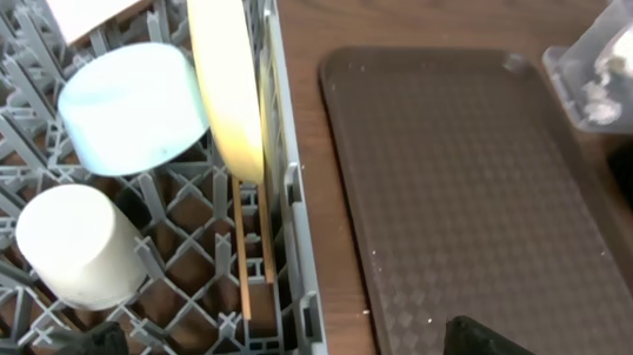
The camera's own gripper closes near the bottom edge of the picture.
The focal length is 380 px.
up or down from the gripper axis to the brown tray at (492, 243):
down
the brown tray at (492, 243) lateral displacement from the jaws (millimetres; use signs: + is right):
+217
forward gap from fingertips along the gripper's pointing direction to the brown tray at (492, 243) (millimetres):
263
